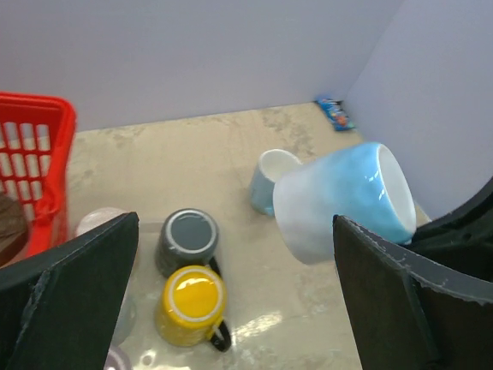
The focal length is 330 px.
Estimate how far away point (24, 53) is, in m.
0.499
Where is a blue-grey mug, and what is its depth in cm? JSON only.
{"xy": [276, 162], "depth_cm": 60.9}
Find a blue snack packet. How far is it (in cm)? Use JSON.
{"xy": [331, 108], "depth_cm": 90.4}
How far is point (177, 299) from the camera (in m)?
0.421
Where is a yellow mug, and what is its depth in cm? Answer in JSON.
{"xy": [193, 301], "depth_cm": 42.5}
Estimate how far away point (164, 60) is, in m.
0.618
